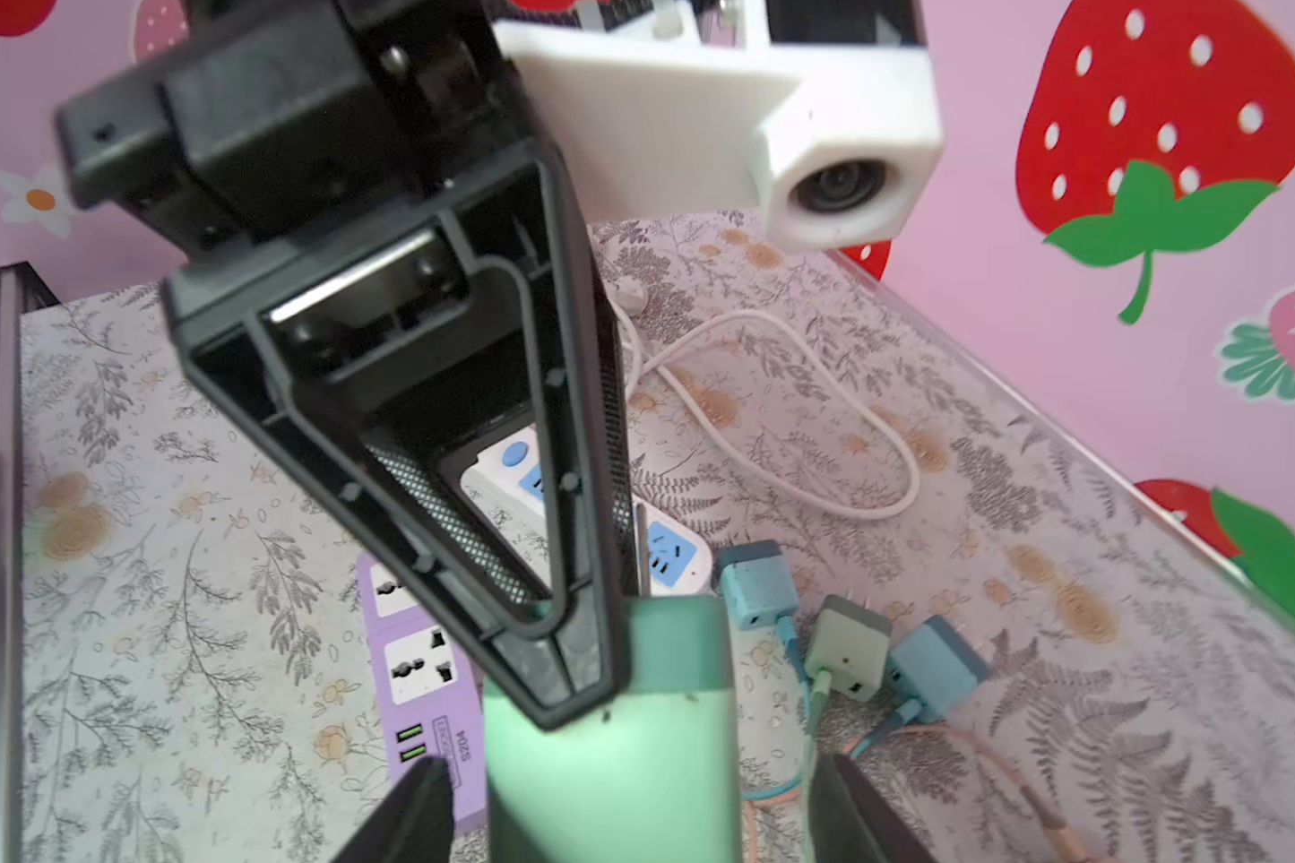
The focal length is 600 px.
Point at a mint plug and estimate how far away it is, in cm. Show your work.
Pixel: (608, 819)
Opposite edges: (487, 770), (738, 762)
Span in pixels = √((738 - 487)² + (770 - 762)²) = 251 px
Actual span ≈ 3.7 cm
Depth = focal length · actual span / span in pixels = 600 · 3.7 / 251 = 8.8 cm
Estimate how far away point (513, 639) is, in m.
0.09
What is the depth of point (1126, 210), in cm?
44.3
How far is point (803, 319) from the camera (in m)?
0.58
